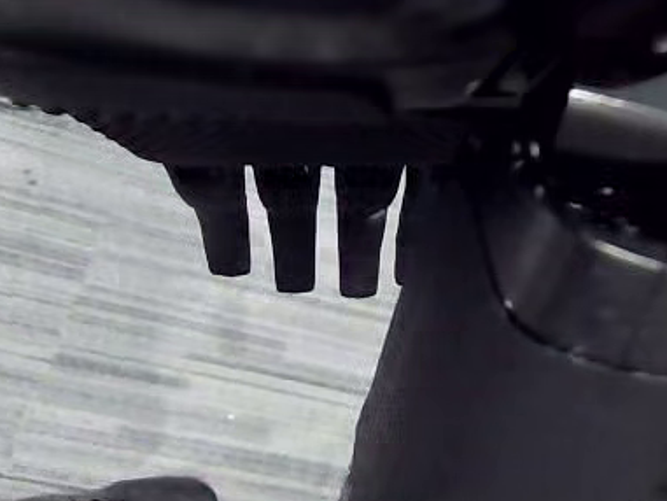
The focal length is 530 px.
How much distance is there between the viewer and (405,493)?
0.074 metres

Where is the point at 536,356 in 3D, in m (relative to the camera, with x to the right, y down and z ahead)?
(0.023, 0.012, 0.058)

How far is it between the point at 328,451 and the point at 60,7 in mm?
608

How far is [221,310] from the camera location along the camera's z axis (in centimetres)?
67.1

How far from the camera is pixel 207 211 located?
0.122 m

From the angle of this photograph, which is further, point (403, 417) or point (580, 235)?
point (403, 417)

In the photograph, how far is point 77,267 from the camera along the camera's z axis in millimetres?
673

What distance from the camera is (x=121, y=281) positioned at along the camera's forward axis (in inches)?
26.45

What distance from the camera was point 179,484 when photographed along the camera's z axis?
552mm

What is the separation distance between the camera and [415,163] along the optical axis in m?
0.071

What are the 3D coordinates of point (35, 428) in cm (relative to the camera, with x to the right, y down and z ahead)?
(-31.9, 19.2, 57.4)

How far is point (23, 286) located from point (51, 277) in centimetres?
3.0

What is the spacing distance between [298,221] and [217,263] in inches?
1.26

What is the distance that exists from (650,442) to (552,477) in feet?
0.042

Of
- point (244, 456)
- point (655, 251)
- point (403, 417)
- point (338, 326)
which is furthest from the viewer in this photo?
point (338, 326)

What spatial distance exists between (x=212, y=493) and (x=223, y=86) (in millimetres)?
587

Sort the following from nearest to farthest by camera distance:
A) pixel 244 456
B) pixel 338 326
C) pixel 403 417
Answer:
pixel 403 417, pixel 244 456, pixel 338 326

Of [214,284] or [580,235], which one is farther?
[214,284]

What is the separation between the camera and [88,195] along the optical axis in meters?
0.726

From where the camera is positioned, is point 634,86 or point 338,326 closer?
point 634,86

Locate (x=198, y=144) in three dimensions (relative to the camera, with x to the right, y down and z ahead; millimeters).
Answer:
(-17, -13, 72)

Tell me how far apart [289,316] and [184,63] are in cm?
63.7

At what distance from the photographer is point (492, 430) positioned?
6.5 cm
